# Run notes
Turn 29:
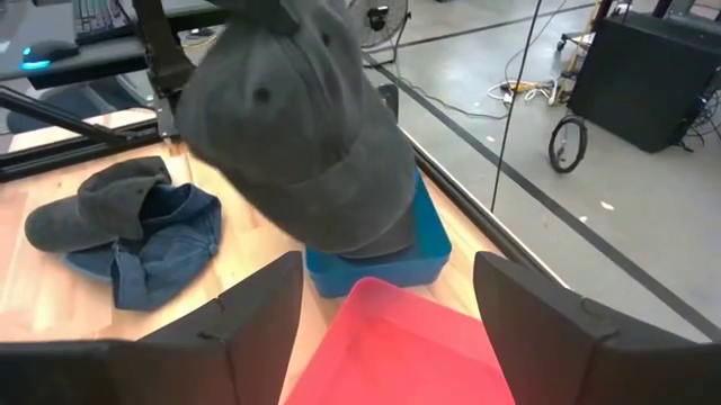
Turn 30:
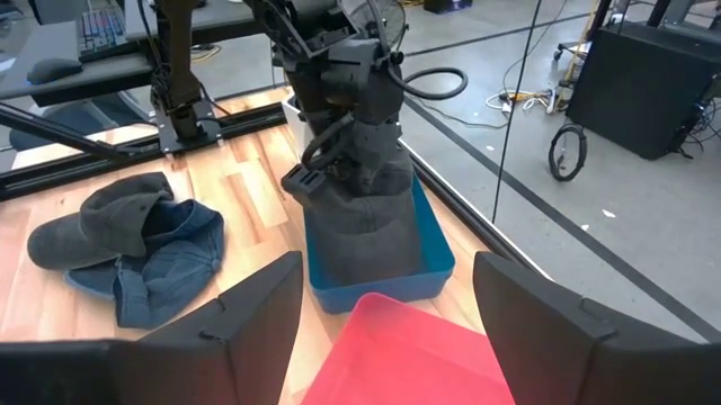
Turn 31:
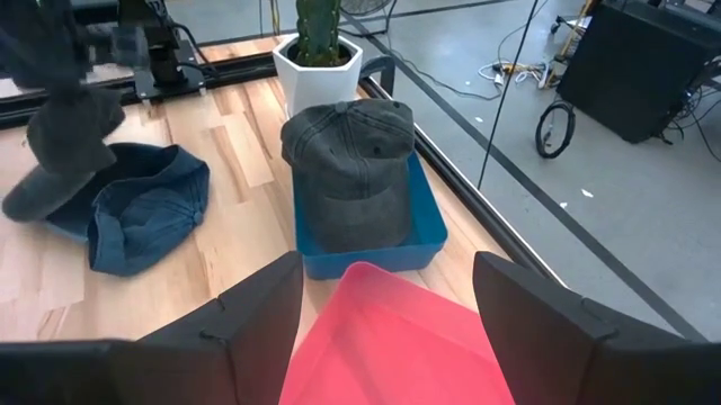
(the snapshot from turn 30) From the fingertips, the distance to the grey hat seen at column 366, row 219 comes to 14.6 inches.
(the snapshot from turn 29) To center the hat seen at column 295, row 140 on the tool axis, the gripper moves 2.0 inches left and 0.5 inches up.
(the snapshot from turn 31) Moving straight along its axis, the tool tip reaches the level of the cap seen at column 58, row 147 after 11.1 inches.
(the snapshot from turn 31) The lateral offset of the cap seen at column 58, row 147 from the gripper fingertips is 12.9 inches left.
